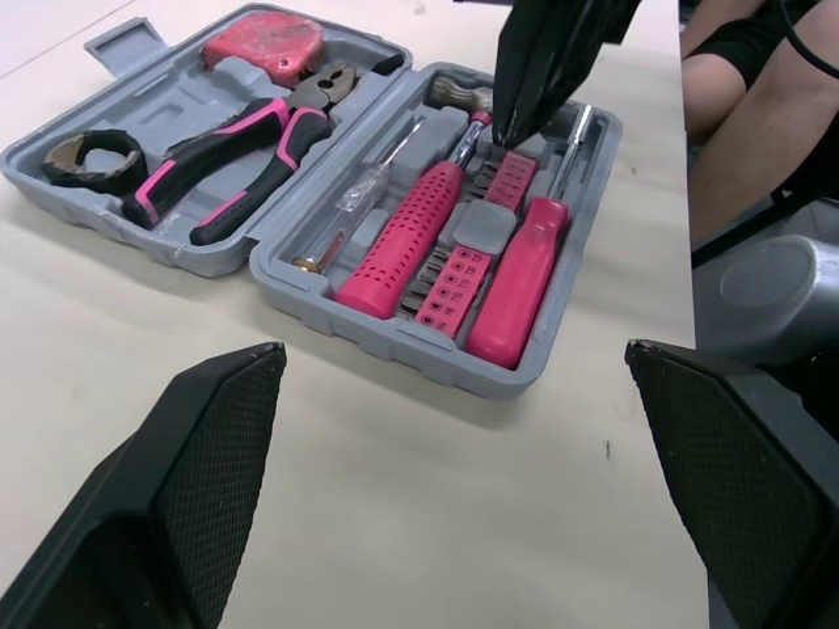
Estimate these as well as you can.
1. How much jaw opening does the pink dotted handle at column 371, row 291 require? Report lengths in millimetres. Return JSON.
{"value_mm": 20}
2. Which is the more distant of the pink dotted handle at column 371, row 291 and the case at column 164, row 97? Return JSON.
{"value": "case"}
